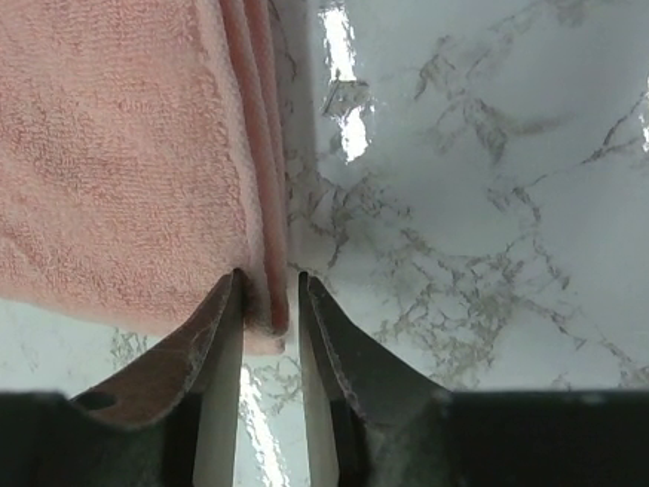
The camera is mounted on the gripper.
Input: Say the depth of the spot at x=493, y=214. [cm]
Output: approx. 13.4 cm
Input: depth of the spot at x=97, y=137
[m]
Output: approx. 0.157 m
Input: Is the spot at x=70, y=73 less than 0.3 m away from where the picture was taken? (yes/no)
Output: yes
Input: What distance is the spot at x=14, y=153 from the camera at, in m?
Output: approx. 0.171 m
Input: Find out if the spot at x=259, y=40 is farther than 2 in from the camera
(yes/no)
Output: yes
